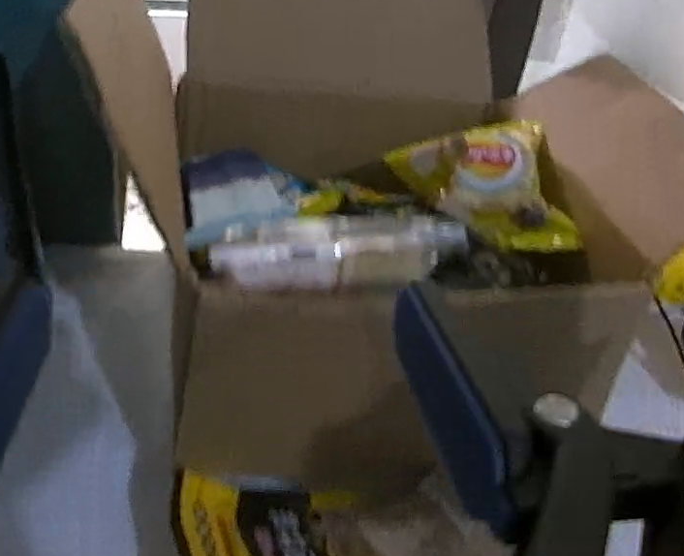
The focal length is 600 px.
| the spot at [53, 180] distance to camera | 37.0 centimeters |
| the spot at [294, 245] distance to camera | 23.5 centimeters |
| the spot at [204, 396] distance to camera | 25.5 centimeters |
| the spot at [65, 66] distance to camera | 31.6 centimeters |
